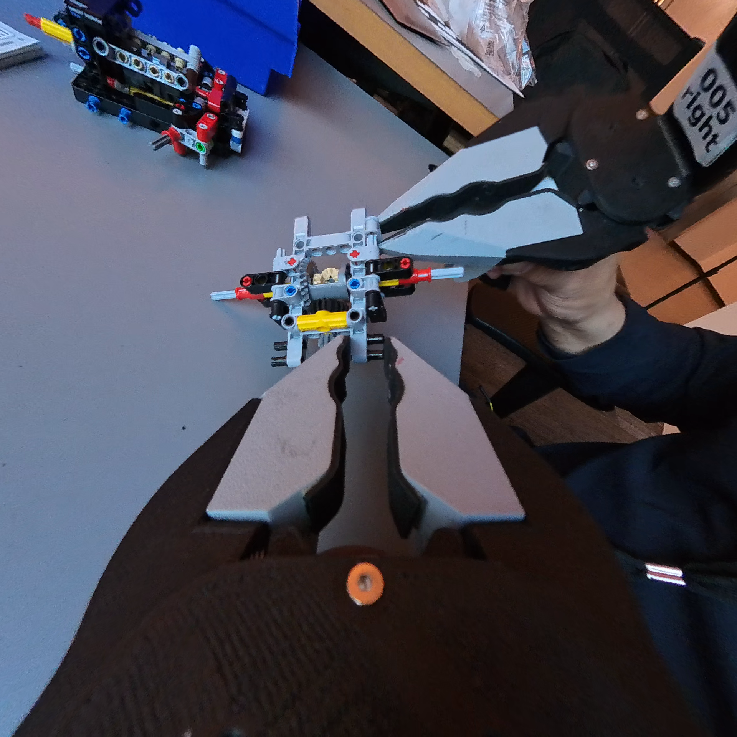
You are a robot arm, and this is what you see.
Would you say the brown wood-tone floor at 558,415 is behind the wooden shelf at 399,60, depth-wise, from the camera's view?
yes
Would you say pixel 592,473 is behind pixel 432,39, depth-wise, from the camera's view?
no
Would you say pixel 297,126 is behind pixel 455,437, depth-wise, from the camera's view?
yes
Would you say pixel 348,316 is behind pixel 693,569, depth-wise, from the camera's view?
no
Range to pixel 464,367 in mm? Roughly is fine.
1334 millimetres
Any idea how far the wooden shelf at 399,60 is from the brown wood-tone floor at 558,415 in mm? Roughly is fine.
1493 millimetres
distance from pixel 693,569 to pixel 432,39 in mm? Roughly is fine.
651 millimetres
